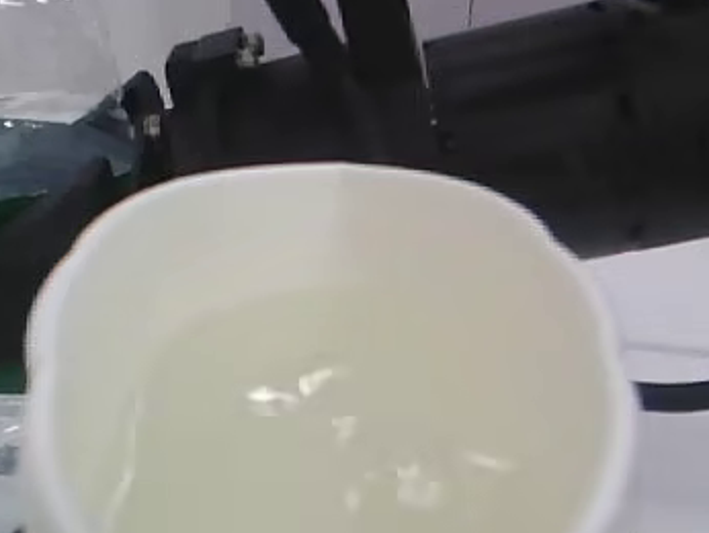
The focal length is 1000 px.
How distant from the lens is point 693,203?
0.716 ft

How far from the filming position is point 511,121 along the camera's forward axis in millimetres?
211

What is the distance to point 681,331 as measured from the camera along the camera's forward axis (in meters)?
0.376

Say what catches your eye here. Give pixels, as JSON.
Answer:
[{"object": "water", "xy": [320, 482]}]

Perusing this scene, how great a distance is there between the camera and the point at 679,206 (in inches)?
8.59

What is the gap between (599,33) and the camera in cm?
21.5

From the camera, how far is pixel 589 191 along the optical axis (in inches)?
8.45

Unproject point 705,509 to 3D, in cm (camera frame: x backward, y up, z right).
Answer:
(-29.5, -7.0, 10.0)

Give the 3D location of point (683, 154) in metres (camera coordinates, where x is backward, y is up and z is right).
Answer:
(-0.212, 0.023, 0.067)

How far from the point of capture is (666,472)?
1.010 feet

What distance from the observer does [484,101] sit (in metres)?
0.212
